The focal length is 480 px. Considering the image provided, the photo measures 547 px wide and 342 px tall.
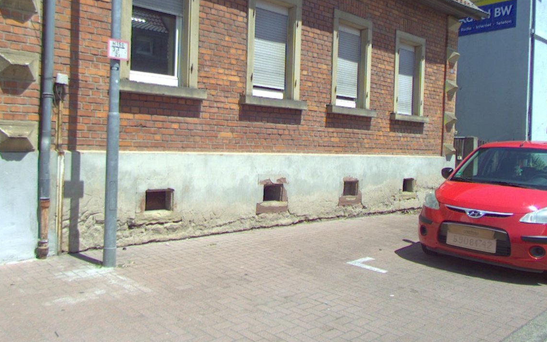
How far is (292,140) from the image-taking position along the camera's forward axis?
8.10m

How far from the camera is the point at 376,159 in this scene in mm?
9822

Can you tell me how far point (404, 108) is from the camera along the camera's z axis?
35.8ft

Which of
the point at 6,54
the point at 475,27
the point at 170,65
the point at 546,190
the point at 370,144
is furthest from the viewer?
the point at 475,27

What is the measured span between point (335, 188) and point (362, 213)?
3.23 ft

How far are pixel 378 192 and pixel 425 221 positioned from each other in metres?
3.61

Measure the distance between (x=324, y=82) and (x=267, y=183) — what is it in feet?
7.15

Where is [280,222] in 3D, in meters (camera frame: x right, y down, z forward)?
(0.08, 0.79, 7.89)

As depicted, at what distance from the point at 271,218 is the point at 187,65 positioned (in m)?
2.74

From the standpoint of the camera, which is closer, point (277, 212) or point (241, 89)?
point (241, 89)

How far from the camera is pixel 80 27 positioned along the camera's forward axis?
5326mm

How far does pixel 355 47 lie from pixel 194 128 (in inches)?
169

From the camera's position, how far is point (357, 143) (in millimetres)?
9422

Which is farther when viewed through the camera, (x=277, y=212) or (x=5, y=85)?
(x=277, y=212)

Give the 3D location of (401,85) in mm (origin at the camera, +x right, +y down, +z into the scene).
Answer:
(2741, -1808, 10822)

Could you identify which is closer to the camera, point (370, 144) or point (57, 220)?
point (57, 220)

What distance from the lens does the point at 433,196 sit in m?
6.59

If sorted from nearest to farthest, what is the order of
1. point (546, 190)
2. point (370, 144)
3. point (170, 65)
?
1. point (546, 190)
2. point (170, 65)
3. point (370, 144)

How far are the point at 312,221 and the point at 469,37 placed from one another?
11.8 meters

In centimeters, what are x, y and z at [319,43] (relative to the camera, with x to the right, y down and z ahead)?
(78, -214, 846)

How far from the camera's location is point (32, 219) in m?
4.99

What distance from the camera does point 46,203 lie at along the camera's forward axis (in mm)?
5025

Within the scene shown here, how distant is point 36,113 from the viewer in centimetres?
497
